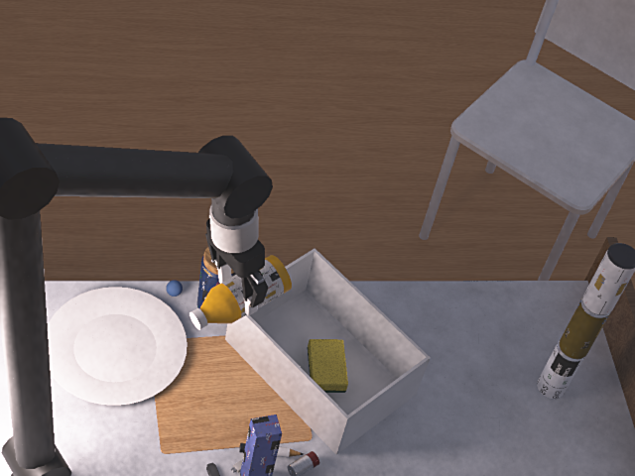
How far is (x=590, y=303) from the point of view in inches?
77.11

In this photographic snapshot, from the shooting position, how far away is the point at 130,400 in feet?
6.658

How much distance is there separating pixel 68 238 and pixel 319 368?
144.3 centimetres

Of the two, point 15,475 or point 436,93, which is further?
point 436,93

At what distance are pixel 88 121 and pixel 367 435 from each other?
189.7 cm

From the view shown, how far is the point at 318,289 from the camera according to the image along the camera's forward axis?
2212 mm

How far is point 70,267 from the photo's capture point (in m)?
3.281

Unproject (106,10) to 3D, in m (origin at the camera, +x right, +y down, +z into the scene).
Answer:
(-0.710, -0.767, 3.981)

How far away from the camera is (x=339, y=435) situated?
78.46 inches

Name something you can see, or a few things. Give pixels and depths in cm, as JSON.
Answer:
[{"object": "bottle", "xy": [231, 296], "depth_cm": 178.5}, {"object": "can", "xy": [557, 374], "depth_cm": 211.6}]

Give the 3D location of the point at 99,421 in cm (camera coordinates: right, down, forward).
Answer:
(-37.1, 31.3, 201.2)

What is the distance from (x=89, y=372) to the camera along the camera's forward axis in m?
2.065

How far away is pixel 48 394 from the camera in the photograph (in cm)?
164.9

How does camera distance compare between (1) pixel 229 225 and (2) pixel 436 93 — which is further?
(2) pixel 436 93

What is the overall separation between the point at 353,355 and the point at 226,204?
686mm

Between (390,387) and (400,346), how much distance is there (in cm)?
11.6

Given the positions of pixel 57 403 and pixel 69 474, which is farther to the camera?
pixel 57 403

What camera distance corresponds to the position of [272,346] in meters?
2.026
